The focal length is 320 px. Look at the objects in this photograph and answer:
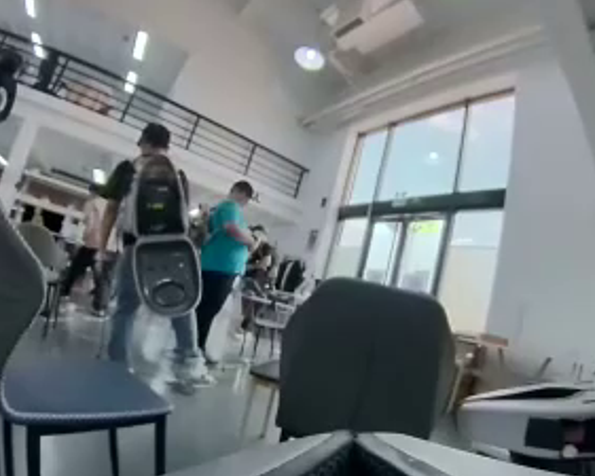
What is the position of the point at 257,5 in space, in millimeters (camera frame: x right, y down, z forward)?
(-767, -3956, 4955)

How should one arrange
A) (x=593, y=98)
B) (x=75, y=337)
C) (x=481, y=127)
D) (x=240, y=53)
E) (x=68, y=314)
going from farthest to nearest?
(x=240, y=53) > (x=481, y=127) > (x=68, y=314) > (x=75, y=337) > (x=593, y=98)

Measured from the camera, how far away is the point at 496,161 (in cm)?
371.9

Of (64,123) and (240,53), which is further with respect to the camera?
(240,53)

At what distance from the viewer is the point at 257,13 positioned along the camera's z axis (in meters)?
5.130

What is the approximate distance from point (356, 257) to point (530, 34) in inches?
160.98

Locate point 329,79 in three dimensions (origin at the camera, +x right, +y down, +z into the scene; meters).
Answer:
(0.576, -3.216, 6.206)

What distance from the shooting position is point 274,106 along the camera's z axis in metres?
6.112

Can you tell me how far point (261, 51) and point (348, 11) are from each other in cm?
207.1

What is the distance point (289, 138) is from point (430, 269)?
3842mm

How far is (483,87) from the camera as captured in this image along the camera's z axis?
158.84 inches

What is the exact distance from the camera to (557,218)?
2.683 meters

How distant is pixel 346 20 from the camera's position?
424.5 cm

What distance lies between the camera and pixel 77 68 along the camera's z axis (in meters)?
4.454

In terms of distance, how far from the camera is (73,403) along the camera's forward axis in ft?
1.801

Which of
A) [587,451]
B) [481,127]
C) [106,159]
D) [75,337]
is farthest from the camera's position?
[106,159]

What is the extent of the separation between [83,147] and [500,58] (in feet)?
20.282

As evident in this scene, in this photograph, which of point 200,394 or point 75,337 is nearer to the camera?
point 200,394

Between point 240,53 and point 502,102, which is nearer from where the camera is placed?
point 502,102

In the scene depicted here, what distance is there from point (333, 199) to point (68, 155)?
4359 mm

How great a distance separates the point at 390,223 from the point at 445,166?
1216 millimetres

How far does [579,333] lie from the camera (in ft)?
7.167

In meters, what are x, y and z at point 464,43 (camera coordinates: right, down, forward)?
(2.304, -2.898, 3.948)
